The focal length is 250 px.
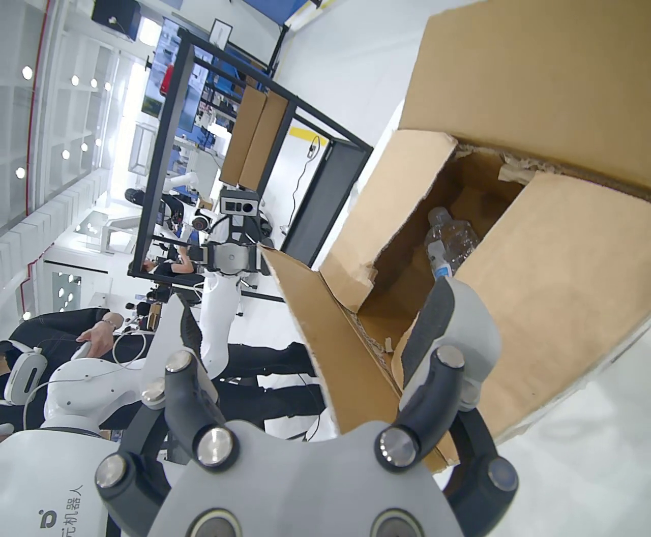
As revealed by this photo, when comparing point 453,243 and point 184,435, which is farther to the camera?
point 453,243

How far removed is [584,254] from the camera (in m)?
0.15

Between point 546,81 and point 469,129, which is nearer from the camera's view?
point 546,81

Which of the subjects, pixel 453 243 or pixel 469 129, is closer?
pixel 469 129

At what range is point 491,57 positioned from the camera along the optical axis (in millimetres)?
199

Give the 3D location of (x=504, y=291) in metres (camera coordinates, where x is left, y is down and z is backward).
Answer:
(-0.144, 0.018, -0.183)

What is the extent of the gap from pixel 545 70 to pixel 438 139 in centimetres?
10.7

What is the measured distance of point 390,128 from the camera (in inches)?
22.54

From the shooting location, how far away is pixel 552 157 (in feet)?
0.55

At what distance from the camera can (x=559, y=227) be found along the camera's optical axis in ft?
0.53

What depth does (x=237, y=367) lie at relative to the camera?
97.0 cm

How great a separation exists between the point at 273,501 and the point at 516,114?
0.28 m

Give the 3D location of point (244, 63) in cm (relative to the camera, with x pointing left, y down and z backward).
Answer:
(19.9, -56.4, -64.6)

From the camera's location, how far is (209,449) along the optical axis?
57 millimetres

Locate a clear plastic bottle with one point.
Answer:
(449,240)

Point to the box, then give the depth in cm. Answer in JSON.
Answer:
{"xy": [507, 76], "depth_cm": 18.9}

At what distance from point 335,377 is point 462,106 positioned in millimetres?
289

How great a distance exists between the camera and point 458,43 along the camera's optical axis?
0.23 m

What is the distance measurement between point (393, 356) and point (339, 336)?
0.07 meters
